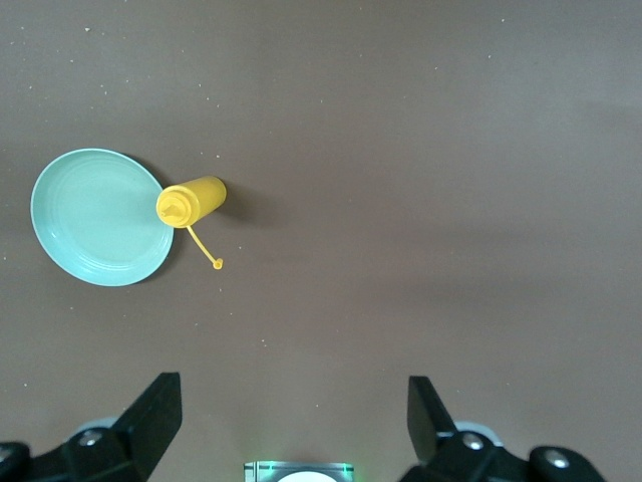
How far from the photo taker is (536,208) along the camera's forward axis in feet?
1.88

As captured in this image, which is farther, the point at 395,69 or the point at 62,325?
the point at 62,325

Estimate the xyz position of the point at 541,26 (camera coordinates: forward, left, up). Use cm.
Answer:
(51.0, -28.9, 28.7)

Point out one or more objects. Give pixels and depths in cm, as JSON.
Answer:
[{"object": "plate", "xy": [95, 216], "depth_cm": 56.1}]

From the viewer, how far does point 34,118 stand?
1.740 ft

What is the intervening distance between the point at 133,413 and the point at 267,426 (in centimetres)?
61.2

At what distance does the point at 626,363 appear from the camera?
2.112 feet

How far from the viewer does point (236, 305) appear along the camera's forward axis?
608 millimetres

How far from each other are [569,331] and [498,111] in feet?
1.23

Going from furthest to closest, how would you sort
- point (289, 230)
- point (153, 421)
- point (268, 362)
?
point (268, 362)
point (289, 230)
point (153, 421)

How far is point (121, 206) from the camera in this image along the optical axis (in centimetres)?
55.6

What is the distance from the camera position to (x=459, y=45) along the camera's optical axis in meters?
0.52

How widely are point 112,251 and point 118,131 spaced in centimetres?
17.5

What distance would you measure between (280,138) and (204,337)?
0.34 m

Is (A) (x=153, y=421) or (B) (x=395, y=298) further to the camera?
(B) (x=395, y=298)

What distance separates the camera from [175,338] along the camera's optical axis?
2.043 ft

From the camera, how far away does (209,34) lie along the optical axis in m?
0.51

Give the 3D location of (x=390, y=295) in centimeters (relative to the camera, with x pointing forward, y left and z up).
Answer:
(60.7, -10.5, -8.3)
